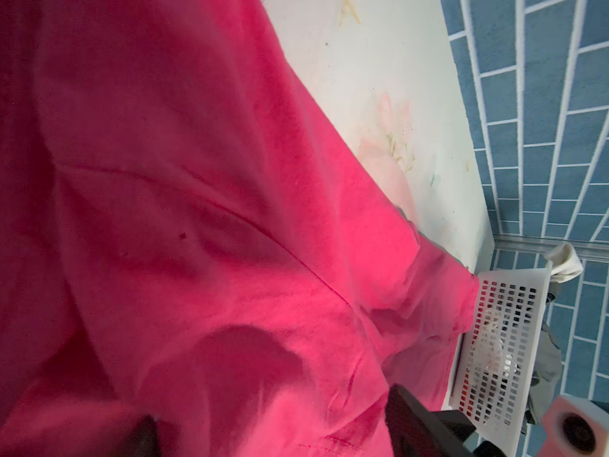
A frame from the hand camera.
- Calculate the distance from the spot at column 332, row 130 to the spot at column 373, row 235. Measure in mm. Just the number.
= 72
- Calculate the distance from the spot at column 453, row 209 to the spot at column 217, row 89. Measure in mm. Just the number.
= 383
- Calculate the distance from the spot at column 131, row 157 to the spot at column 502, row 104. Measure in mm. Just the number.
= 460
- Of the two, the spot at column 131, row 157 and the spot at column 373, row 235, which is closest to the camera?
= spot at column 131, row 157
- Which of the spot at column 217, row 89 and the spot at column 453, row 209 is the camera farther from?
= spot at column 453, row 209
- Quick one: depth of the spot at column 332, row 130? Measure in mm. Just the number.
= 143
